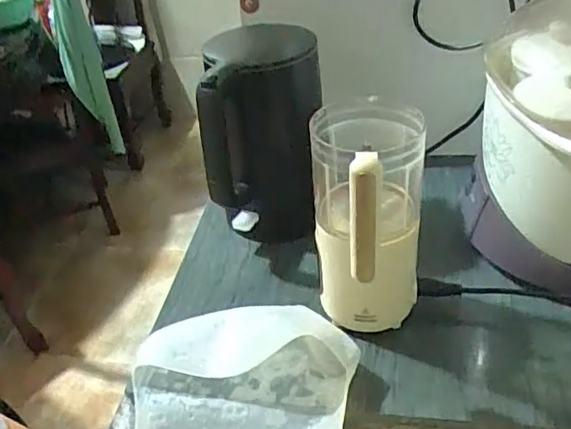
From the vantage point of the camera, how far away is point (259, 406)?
1.908ft

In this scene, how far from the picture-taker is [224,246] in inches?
31.02

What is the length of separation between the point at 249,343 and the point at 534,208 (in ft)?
1.172

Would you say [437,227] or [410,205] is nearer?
[410,205]

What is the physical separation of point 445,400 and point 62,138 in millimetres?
2310

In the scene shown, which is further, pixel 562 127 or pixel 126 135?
pixel 126 135

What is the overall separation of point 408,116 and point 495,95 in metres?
0.133

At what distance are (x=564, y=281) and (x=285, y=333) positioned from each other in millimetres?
308

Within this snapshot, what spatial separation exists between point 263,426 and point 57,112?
2072 millimetres

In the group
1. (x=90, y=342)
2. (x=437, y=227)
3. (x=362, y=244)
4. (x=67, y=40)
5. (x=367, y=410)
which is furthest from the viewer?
(x=67, y=40)

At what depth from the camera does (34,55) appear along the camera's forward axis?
210.3 cm

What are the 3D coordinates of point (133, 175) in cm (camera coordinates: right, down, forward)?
(-72.5, -18.7, 276.7)

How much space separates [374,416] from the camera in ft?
1.949

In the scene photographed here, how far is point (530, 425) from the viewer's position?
1.805 ft

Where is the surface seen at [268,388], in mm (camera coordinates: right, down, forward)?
(-18, 178, 597)

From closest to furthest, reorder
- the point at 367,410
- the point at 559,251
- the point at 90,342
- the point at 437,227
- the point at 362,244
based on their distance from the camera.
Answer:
the point at 362,244, the point at 367,410, the point at 559,251, the point at 437,227, the point at 90,342

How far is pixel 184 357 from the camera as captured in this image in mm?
597

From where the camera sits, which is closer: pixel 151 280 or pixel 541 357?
pixel 541 357

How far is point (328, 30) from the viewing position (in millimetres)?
887

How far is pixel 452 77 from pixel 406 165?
461 millimetres

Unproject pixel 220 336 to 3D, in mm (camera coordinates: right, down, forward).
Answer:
(-68, 126, 601)

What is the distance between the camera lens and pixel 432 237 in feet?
2.688

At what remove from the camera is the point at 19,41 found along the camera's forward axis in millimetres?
2084
